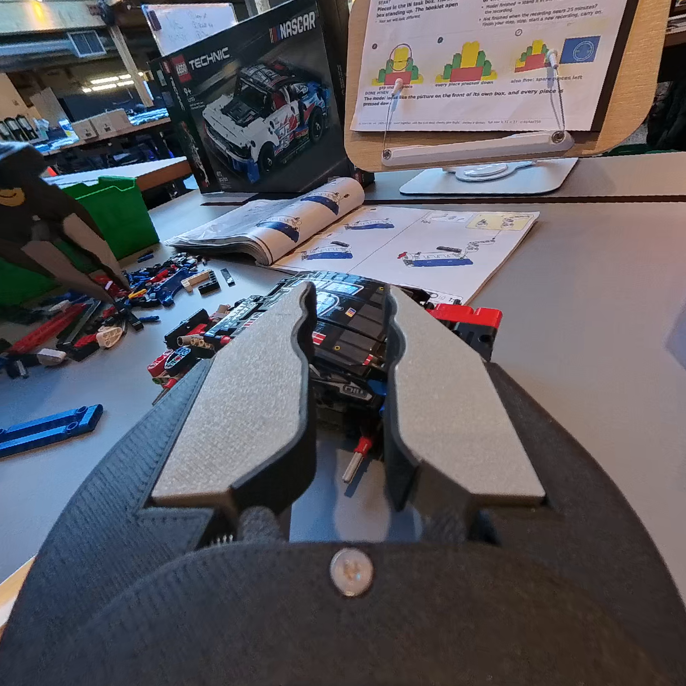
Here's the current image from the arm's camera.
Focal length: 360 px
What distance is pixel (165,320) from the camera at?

Around 38.8 cm.

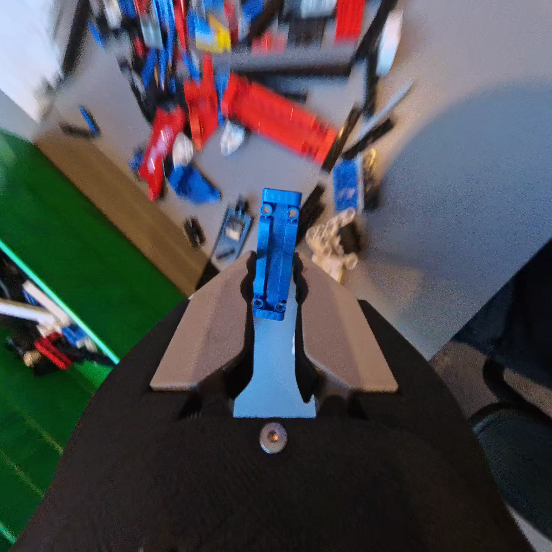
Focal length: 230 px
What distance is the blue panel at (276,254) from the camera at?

Around 14.8 cm.

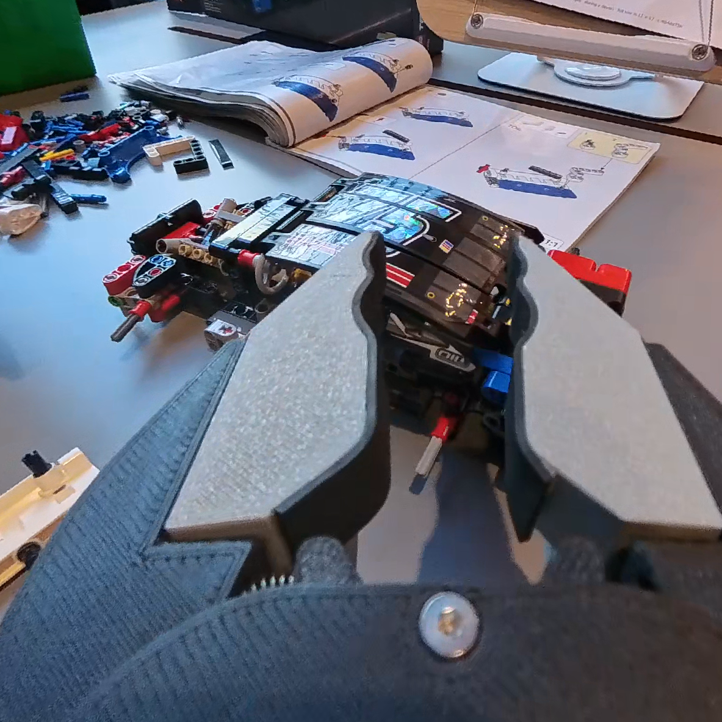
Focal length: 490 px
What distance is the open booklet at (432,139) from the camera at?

Around 38.7 cm.

